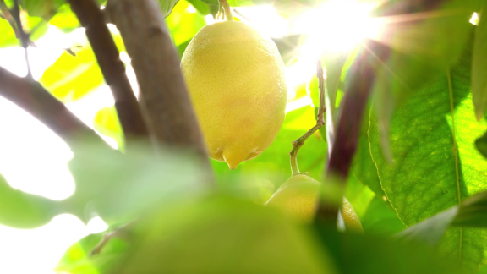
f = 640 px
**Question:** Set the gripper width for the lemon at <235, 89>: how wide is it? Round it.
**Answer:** ~5cm

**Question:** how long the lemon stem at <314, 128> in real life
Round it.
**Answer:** ~8cm

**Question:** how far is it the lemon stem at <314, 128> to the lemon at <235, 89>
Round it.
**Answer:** ~8cm

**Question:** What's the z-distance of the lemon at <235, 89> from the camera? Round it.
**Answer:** ~36cm

